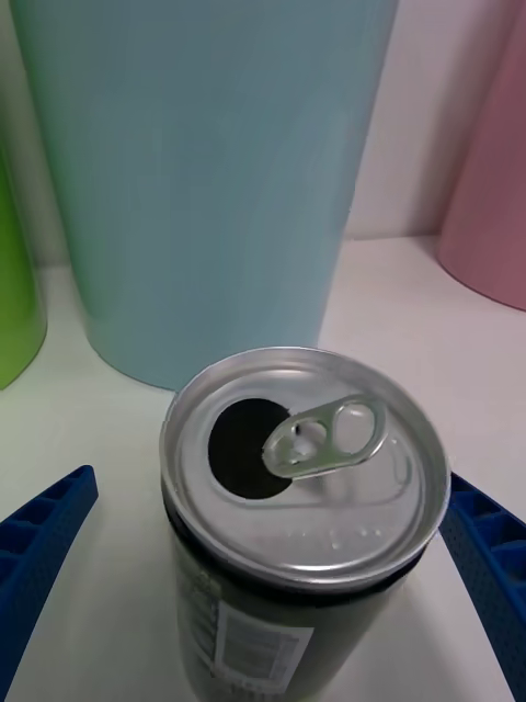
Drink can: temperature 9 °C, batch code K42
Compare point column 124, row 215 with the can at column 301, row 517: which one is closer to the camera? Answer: can at column 301, row 517
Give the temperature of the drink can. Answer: 9 °C
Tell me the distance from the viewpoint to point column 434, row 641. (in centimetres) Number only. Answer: 14.5
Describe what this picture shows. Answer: An opened drink can stands between two dark blue gripper fingers, with light blue, green and pink rounded containers behind it.
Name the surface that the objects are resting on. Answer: They are resting on a plain white surface.
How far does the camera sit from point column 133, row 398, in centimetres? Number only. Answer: 22.3
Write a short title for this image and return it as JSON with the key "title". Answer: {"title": "Opened Can Between Blue Gripper Fingers"}
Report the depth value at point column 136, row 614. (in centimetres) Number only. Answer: 14.3
